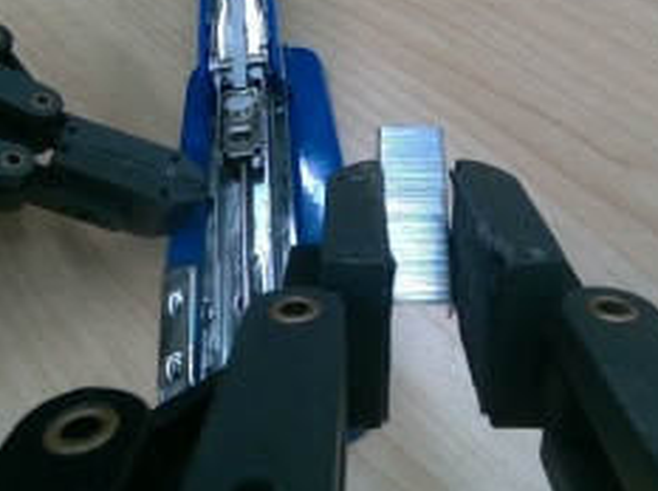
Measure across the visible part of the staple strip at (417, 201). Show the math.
Actual span ~ 2.8 cm
Edge pixels: (410, 128), (427, 302)
Span in pixels = sqrt((427 - 410)**2 + (302 - 128)**2) = 175 px
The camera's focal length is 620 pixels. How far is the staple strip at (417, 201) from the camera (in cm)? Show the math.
Depth = focal length * actual span / span in pixels = 620 * 2.8 / 175 = 9.9 cm
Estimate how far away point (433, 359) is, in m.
0.17
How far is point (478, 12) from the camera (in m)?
0.24
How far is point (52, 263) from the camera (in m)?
0.19
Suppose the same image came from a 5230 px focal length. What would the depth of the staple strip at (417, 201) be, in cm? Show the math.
Depth = focal length * actual span / span in pixels = 5230 * 2.8 / 175 = 83.7 cm
